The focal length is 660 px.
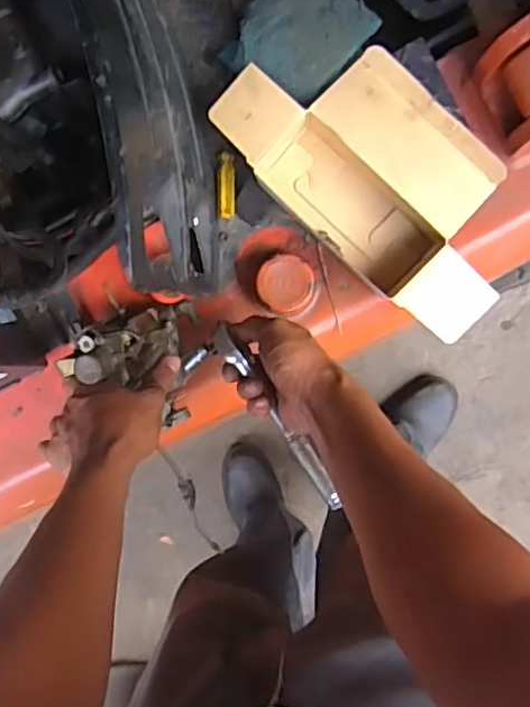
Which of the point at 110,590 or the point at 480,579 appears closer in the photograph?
the point at 480,579

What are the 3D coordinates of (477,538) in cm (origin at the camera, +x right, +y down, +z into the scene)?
(11.8, 10.4, 37.9)

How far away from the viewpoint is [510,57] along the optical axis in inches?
22.28

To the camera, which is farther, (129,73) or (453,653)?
(129,73)

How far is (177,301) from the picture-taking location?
2.117 feet

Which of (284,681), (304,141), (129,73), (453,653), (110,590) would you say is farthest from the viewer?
(304,141)

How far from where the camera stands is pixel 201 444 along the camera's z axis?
4.247 ft

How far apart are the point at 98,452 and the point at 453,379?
1.02 m

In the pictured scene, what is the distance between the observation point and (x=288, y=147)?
2.169 feet

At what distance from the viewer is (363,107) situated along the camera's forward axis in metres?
0.60

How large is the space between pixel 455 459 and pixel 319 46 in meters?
0.96

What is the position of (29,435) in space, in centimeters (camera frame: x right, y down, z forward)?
(-25.6, 8.9, 69.5)

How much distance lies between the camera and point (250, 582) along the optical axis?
101.2cm

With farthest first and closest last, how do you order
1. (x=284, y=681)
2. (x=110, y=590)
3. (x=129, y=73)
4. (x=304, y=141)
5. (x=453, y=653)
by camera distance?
(x=304, y=141) > (x=284, y=681) > (x=129, y=73) > (x=110, y=590) > (x=453, y=653)

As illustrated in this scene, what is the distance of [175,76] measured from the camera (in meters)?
0.61

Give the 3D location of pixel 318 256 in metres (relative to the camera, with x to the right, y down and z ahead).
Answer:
(0.053, -0.101, 0.682)

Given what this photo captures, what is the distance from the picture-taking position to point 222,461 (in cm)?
129.5

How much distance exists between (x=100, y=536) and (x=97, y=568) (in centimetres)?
2.3

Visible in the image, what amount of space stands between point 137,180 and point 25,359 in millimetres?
247

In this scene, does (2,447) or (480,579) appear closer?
(480,579)

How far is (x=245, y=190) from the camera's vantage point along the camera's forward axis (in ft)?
2.20

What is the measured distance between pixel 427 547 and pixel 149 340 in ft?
1.01

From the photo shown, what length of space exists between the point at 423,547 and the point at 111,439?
24.0cm
